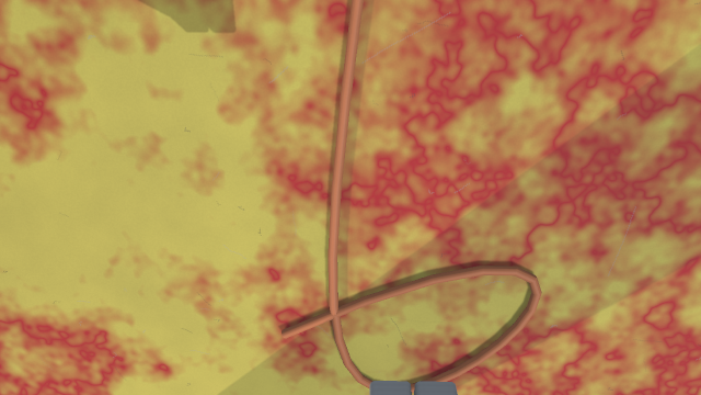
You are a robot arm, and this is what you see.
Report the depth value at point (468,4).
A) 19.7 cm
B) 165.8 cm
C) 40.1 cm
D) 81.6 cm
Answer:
A) 19.7 cm
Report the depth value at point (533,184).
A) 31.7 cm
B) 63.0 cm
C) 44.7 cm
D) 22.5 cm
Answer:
D) 22.5 cm
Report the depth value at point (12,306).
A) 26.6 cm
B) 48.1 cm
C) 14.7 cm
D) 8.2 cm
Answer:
A) 26.6 cm
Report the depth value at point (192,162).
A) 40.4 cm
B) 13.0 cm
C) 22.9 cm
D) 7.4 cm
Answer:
C) 22.9 cm
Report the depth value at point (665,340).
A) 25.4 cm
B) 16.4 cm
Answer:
A) 25.4 cm
